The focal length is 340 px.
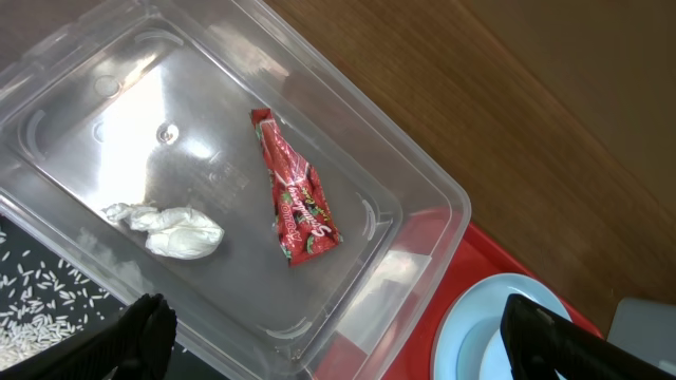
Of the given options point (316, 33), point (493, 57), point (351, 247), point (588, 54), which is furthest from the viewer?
point (588, 54)

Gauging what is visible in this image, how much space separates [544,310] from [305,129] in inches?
10.46

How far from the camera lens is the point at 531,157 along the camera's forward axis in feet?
1.372

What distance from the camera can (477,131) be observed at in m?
0.398

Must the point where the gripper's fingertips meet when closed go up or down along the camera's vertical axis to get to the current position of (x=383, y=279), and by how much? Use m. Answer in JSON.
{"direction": "down", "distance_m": 0.039}

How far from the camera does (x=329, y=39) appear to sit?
0.356 meters

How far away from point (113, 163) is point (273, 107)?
0.451 feet

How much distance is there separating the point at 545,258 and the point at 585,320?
0.079 metres

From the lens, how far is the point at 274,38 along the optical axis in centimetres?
23.5

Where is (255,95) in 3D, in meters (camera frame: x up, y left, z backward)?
(0.087, 0.077, -0.312)

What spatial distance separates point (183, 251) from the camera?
0.245 meters

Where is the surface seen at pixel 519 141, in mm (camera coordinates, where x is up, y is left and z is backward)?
(60, -219, -416)

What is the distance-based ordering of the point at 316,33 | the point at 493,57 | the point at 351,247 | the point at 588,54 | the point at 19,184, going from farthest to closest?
the point at 588,54 → the point at 493,57 → the point at 316,33 → the point at 351,247 → the point at 19,184

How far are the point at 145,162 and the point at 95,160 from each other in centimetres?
3.5

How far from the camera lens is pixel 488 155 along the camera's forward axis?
0.397 meters

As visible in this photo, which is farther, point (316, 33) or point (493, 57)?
point (493, 57)

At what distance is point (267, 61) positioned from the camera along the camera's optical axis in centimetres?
27.7

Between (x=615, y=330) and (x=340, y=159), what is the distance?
39.3cm

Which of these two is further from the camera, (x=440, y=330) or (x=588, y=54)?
(x=588, y=54)

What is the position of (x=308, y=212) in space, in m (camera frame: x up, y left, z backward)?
(-0.019, 0.026, -0.298)

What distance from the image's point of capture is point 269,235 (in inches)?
11.67

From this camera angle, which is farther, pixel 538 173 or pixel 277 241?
pixel 538 173

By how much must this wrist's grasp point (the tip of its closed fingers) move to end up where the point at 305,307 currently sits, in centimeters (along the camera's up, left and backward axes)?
(-6.7, 2.8, -20.2)

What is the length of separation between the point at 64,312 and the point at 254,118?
20.1cm

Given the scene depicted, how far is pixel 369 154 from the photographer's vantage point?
299 millimetres

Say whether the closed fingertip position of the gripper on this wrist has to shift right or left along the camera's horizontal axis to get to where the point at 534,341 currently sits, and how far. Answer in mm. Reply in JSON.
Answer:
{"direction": "right", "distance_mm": 46}

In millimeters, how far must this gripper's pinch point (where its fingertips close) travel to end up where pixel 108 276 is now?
142
